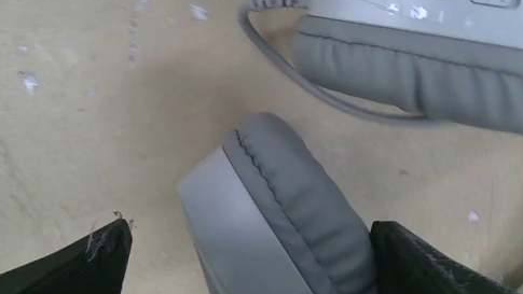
Does the extended centerline of the gripper come within 4 cm of the ear cup seen at 477,84?
Options: No | Yes

No

Work out how far left or right the white-and-grey headphones is from the claw.
Options: left by 6 cm | right by 6 cm

right by 6 cm

How far does the ear cup seen at 477,84 lie from the point of view of this shot?
Options: 6 cm | 3 cm | 12 cm

12 cm

Along the approach axis only, how far from the fingertips to the white-and-grey headphones? Roughly is fine.

2 cm

